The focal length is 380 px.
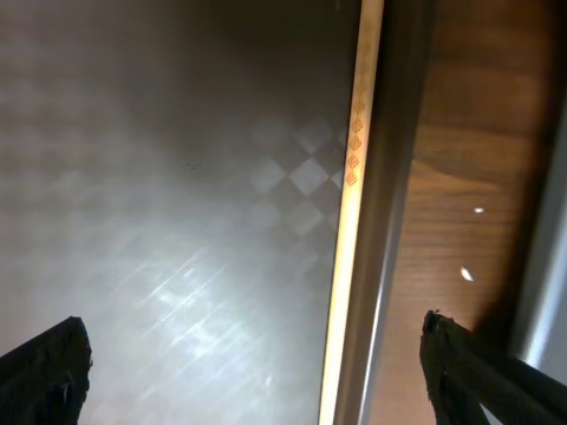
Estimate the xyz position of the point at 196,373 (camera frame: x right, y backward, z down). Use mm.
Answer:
(-43, -184, 79)

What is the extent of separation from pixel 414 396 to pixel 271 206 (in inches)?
4.81

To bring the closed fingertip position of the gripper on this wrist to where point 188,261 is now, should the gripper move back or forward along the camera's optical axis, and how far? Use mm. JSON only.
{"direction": "forward", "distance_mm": 75}

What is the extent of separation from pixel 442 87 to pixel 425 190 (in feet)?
0.139

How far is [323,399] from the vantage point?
193 mm

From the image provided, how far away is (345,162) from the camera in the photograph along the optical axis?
0.165 meters

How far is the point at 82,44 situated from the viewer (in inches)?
5.64

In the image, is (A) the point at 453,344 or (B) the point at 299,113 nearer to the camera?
(A) the point at 453,344

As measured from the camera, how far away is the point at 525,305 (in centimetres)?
18.4

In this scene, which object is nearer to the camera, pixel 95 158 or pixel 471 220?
pixel 95 158

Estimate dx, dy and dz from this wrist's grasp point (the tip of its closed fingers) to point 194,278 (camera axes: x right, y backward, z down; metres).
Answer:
(-0.031, -0.077, -0.005)

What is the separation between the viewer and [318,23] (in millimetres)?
150

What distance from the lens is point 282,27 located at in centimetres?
14.9

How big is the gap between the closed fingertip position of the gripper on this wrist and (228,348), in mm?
95

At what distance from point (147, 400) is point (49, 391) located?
123mm

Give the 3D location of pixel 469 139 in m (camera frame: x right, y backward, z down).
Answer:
(0.077, -0.167, -0.030)

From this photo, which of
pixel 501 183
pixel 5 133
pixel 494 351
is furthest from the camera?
pixel 501 183

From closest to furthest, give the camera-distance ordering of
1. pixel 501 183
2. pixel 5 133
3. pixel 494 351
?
pixel 494 351
pixel 5 133
pixel 501 183

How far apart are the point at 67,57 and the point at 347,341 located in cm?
17.4

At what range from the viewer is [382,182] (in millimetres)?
169

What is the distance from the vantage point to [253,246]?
0.170 m

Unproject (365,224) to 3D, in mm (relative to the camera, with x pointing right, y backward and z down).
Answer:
(35, -172, 5)

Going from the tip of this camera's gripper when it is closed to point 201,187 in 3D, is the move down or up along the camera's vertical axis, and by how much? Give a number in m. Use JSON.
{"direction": "up", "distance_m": 0.045}

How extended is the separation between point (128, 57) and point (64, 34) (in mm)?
26

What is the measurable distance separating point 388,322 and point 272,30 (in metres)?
0.140

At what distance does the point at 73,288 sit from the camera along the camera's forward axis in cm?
16.8

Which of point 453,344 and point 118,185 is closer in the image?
point 453,344
